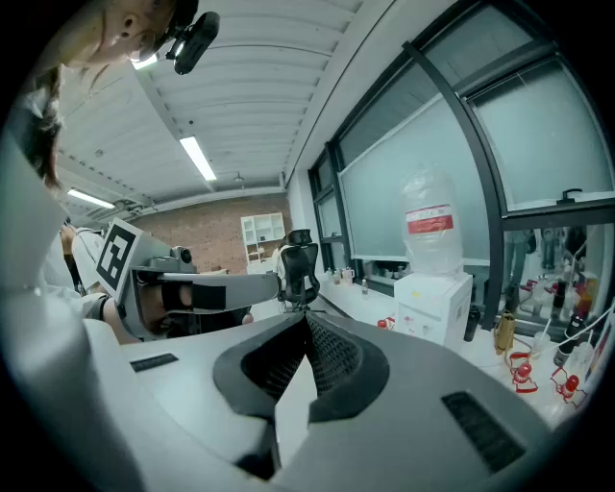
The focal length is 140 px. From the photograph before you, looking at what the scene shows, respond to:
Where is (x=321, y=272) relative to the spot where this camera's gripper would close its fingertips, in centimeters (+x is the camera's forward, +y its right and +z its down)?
(277.6, 30.8, 53.8)

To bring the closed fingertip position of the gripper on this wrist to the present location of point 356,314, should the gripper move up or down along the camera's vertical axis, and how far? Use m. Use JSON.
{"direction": "down", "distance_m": 0.788}

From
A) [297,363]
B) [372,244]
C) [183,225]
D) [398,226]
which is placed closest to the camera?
[297,363]

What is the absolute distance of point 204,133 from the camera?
1.503m

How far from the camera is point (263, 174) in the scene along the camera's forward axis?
3.166m

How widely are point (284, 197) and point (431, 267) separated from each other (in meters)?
3.576

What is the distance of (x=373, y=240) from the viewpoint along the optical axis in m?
1.612

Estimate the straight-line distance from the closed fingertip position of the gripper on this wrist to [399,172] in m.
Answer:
1.473

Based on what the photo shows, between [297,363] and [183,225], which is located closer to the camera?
[297,363]

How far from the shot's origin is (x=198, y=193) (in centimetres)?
291.0

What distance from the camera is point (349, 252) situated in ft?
6.661

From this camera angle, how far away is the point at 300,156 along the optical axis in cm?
237.8

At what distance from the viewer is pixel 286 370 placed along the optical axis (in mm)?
79

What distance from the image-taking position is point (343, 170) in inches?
73.49

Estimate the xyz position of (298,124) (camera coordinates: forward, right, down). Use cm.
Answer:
(183.7, -12.3, -180.3)

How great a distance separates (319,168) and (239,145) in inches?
60.22

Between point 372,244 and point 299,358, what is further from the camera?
point 372,244

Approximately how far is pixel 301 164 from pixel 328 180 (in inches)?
26.96

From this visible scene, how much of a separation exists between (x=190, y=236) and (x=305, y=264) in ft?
10.533

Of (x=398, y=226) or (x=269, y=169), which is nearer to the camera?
(x=398, y=226)

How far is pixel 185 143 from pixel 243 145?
100.0 cm

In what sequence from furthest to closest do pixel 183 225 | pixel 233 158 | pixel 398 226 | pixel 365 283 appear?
1. pixel 183 225
2. pixel 233 158
3. pixel 365 283
4. pixel 398 226

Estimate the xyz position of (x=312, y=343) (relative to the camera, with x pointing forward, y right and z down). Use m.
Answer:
(0.092, 0.005, 0.072)

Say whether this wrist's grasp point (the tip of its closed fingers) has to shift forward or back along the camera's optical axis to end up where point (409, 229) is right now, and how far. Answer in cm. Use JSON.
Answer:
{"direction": "forward", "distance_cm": 45.8}

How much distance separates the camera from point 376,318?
121.7cm

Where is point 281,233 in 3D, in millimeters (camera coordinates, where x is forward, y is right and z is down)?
(3466, -616, -247)

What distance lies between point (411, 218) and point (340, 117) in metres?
1.765
